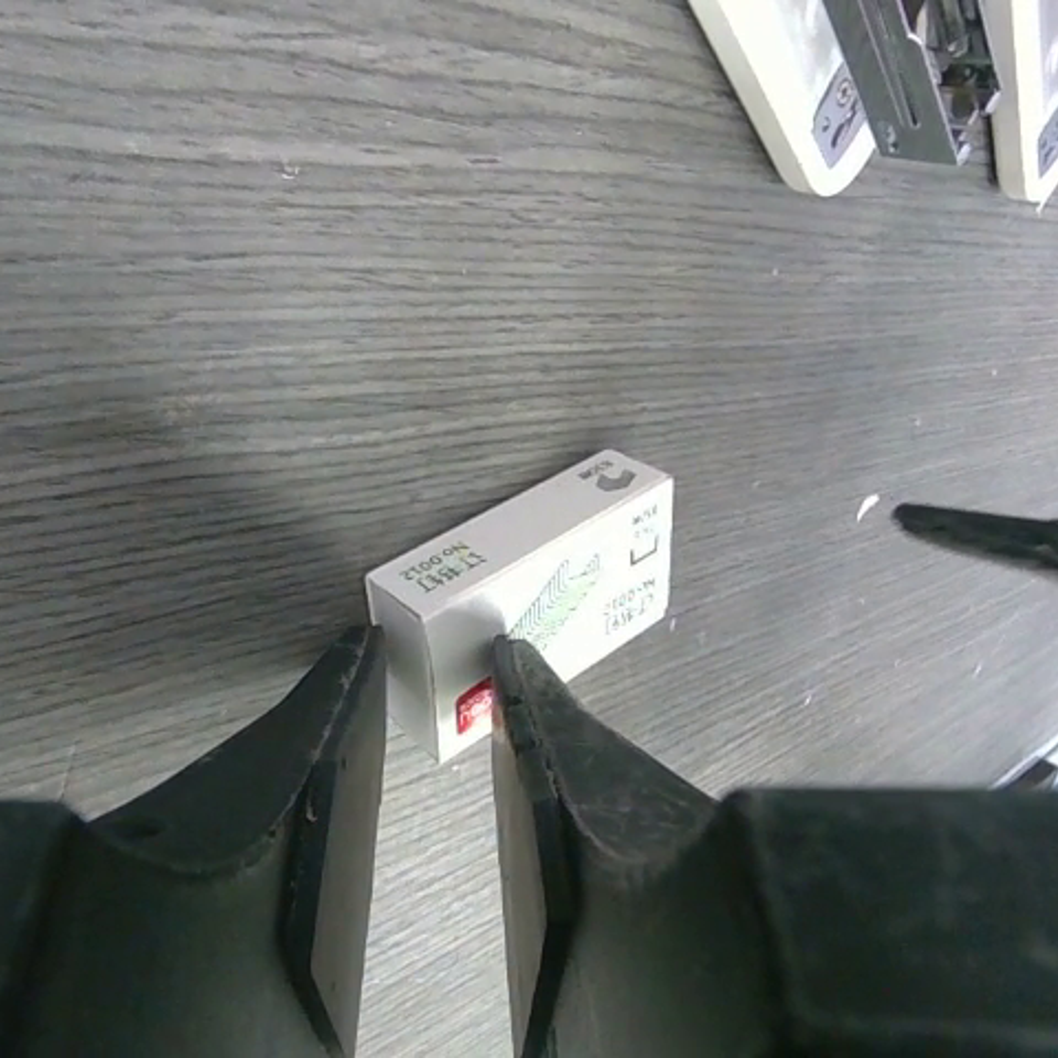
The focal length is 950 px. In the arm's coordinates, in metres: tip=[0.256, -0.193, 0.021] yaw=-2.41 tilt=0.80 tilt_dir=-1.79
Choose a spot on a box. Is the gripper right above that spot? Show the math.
Box: at (549, 571)
Spot straight below the gripper: (429, 648)
Error right in the picture ≈ 0.019 m
Error up in the picture ≈ 0.010 m
Picture right, in the arm's axes = (cos(yaw), sin(yaw)) = (cos(-2.41), sin(-2.41)) = (-0.744, -0.668)
Picture up, in the arm's axes = (-sin(yaw), cos(yaw)) = (0.668, -0.744)
Move = error right × picture right + error up × picture up = 0.019 × (-0.744, -0.668) + 0.010 × (0.668, -0.744) = (-0.007, -0.020) m
New position = tip + move = (0.256, -0.193) + (-0.007, -0.020) = (0.249, -0.213) m
Length of the move = √((-0.007)² + (-0.020)²) = 0.021 m
Lined up (within 0.02 m)? 0.021 ≥ 0.02, so no
